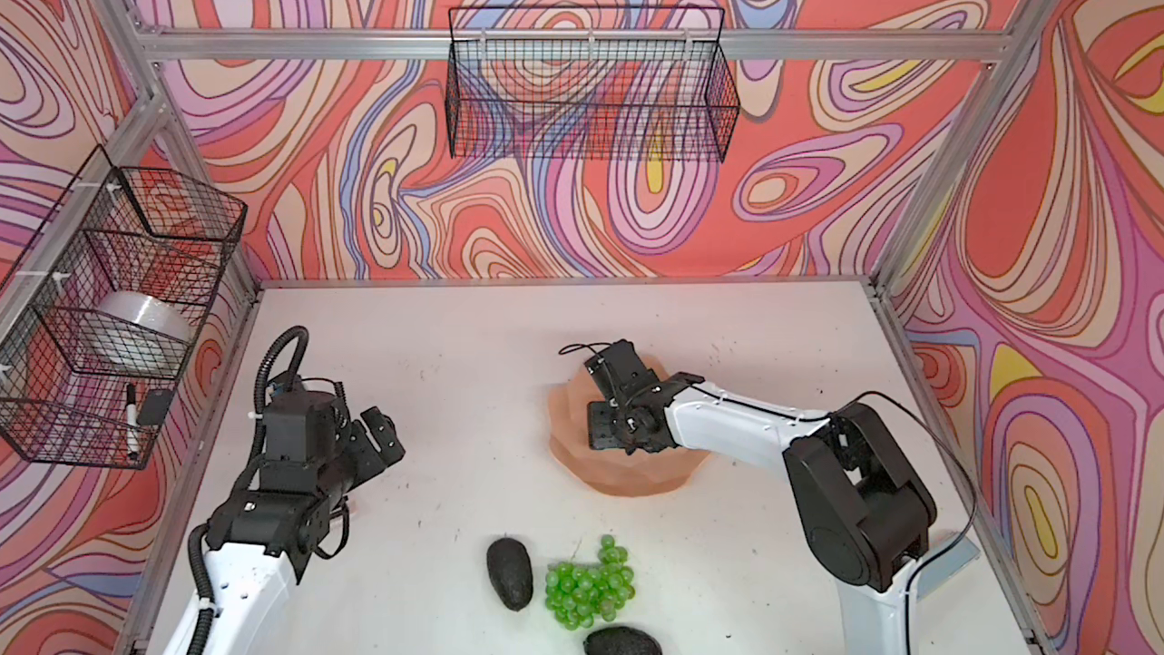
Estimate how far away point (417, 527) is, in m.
0.929
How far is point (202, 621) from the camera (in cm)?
46.7
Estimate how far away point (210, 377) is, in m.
1.141
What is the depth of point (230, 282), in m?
1.219
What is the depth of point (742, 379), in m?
1.103
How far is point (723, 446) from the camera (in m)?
0.670
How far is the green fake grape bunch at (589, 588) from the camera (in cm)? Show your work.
Edge pixels: (550, 610), (628, 567)
Real span: about 11.4 cm
Span in pixels = sqrt((628 - 550)^2 + (610 - 567)^2) = 89 px
Focal length: about 660 px
Distance from the camera = focal length * real span / span in pixels = 660 * 11.4 / 89 = 84.5 cm
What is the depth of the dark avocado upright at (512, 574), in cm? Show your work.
Edge pixels: (502, 535), (521, 612)
Real span: about 9.6 cm
Span in pixels = sqrt((521 - 502)^2 + (612 - 535)^2) = 79 px
Distance from the camera = focal length * real span / span in pixels = 660 * 9.6 / 79 = 80.2 cm
